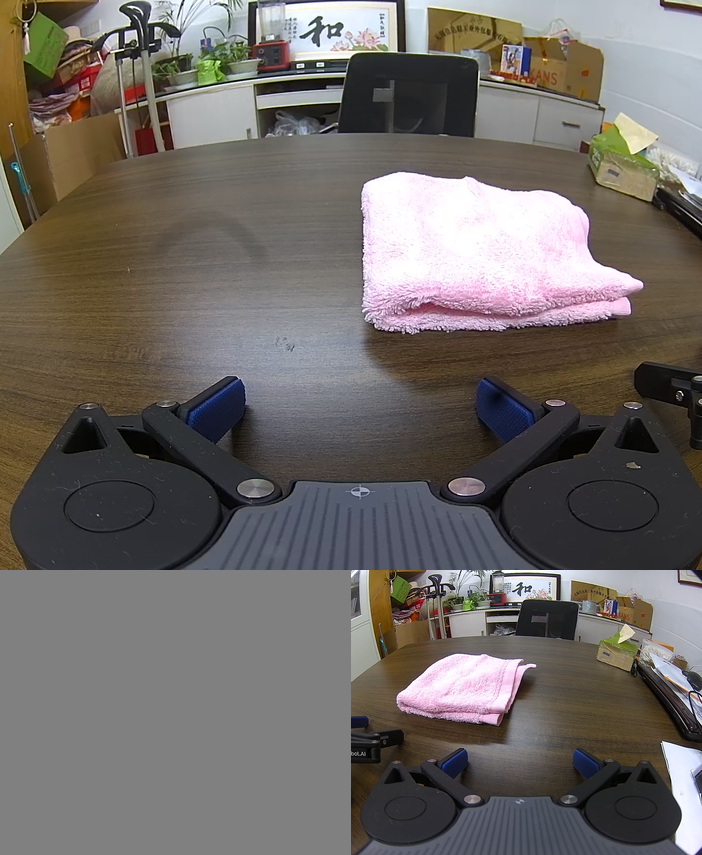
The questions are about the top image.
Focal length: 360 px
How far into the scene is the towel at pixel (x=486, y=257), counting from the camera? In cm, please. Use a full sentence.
From the viewpoint of this photo, the towel at pixel (x=486, y=257) is 19.0 cm away.

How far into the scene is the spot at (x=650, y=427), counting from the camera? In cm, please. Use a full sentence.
From the viewpoint of this photo, the spot at (x=650, y=427) is 6.4 cm away.

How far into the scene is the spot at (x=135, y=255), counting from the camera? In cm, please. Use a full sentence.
From the viewpoint of this photo, the spot at (x=135, y=255) is 25.6 cm away.

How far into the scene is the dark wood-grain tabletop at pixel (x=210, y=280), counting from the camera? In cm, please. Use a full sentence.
From the viewpoint of this photo, the dark wood-grain tabletop at pixel (x=210, y=280) is 22.3 cm away.

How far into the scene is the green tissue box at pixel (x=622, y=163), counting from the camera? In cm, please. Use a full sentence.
From the viewpoint of this photo, the green tissue box at pixel (x=622, y=163) is 36.7 cm away.

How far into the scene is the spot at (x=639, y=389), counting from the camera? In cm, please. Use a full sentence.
From the viewpoint of this photo, the spot at (x=639, y=389) is 13.5 cm away.

